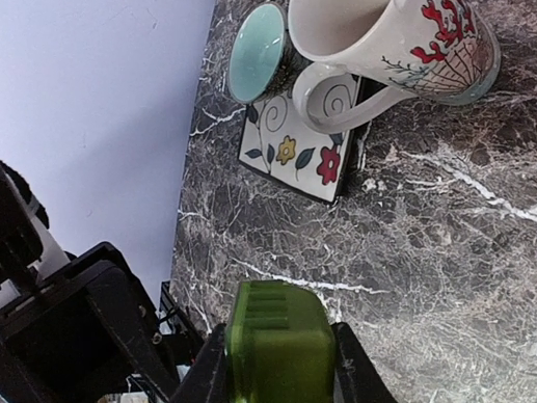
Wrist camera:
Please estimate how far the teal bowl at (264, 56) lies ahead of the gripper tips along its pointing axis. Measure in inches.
14.7 in.
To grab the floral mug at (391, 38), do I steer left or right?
I'm going with right.
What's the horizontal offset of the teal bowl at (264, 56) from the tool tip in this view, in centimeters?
My estimate is 2.3 cm to the left.
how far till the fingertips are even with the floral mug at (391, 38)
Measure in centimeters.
I'd say 10.7 cm.
